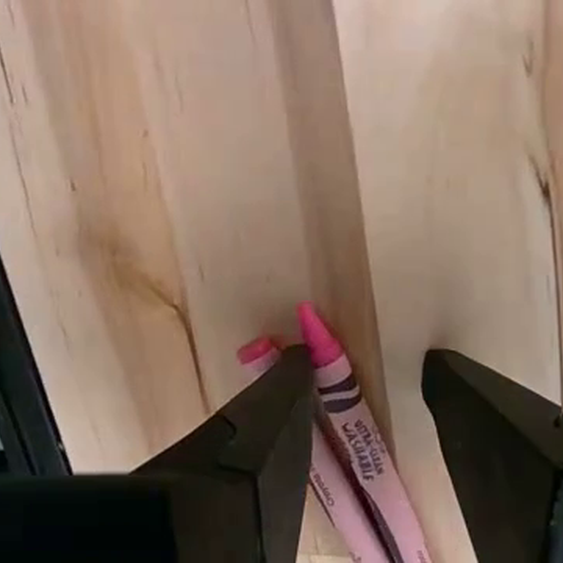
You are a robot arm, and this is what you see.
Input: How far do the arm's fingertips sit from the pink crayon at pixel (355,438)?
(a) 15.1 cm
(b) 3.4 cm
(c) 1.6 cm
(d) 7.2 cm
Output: c
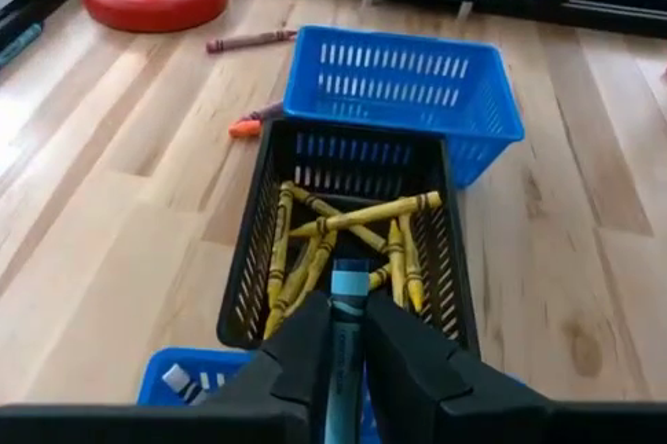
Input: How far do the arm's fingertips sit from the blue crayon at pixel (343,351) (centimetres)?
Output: 1.7 cm
